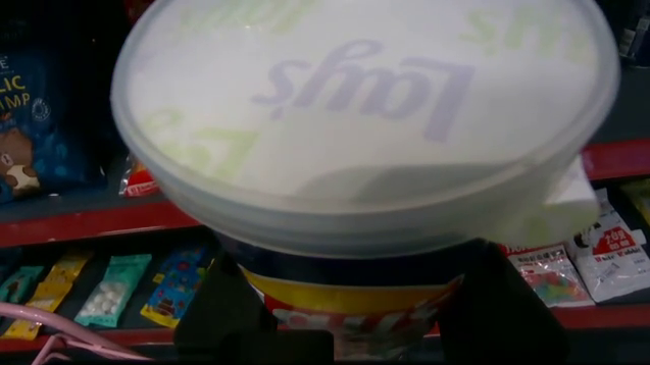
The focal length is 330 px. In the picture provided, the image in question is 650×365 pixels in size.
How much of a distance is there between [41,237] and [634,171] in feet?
2.674

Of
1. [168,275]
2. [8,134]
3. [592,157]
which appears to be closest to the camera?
[592,157]

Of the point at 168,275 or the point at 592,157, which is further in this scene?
the point at 168,275

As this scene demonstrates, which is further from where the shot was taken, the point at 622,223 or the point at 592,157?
the point at 622,223

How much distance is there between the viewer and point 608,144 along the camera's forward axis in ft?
1.158

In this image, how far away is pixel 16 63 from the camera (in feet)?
1.765

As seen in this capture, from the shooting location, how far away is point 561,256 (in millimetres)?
652

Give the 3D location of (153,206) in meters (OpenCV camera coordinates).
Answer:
(-0.246, 0.035, 0.476)

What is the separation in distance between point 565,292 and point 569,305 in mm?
24

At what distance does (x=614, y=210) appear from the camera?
27.12 inches

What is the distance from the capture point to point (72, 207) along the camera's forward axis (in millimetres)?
522

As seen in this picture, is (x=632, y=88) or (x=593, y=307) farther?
(x=593, y=307)

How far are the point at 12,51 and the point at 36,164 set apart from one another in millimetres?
187

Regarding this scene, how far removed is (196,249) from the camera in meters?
0.942

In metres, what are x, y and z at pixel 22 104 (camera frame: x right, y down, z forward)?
(-0.490, -0.127, 0.539)

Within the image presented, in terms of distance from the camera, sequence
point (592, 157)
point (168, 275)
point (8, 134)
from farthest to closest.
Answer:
point (168, 275) > point (8, 134) > point (592, 157)

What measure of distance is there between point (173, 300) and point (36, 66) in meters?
0.595

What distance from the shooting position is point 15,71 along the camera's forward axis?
53.7cm

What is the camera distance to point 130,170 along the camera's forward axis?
523 millimetres

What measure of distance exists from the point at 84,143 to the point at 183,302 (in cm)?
46.9

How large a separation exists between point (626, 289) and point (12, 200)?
111.6cm

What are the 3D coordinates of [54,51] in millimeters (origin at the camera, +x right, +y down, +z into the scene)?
(-455, -221, 560)

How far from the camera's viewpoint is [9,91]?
536mm
